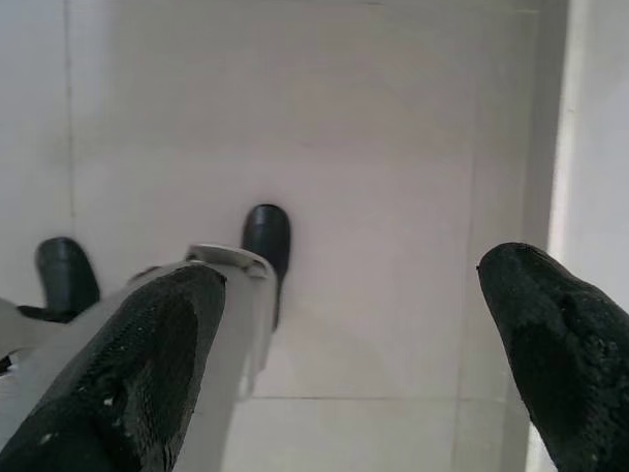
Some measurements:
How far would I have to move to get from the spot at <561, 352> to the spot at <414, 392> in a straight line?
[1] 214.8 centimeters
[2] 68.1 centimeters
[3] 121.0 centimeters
2
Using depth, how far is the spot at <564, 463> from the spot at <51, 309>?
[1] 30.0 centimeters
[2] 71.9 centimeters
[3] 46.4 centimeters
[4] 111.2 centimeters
2
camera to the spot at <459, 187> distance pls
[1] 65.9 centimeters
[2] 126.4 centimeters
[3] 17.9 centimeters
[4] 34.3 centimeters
1
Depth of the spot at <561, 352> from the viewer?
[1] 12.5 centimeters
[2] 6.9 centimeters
2
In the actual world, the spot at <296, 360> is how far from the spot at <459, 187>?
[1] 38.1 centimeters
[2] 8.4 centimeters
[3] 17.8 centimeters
1
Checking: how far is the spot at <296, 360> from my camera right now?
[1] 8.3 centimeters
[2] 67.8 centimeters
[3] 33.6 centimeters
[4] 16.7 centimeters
2
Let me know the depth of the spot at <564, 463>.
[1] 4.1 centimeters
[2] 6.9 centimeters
2
